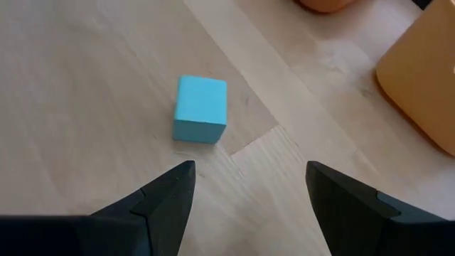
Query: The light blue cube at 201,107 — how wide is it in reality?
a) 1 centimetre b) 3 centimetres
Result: b
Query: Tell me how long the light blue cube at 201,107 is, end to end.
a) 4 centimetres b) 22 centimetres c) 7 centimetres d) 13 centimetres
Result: a
